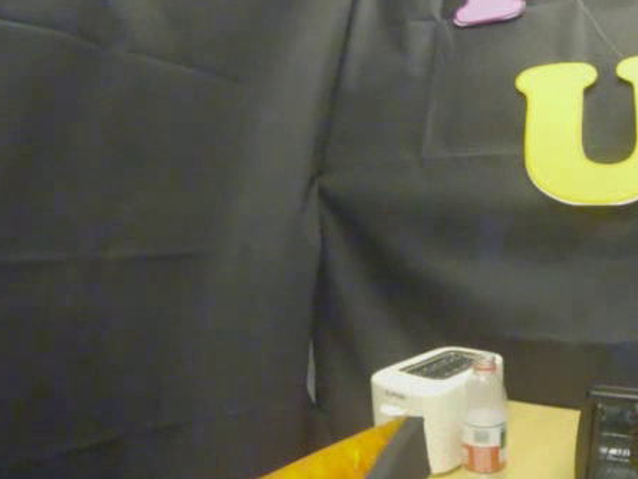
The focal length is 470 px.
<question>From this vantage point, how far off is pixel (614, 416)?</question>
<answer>Depth: 410 millimeters.</answer>
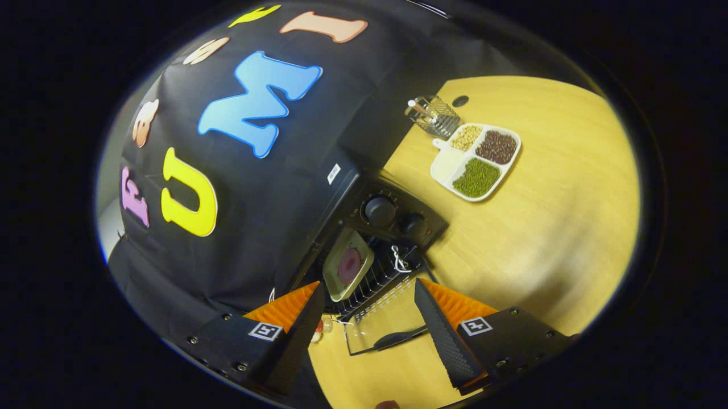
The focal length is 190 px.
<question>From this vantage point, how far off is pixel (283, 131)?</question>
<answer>Depth: 418 millimeters.</answer>
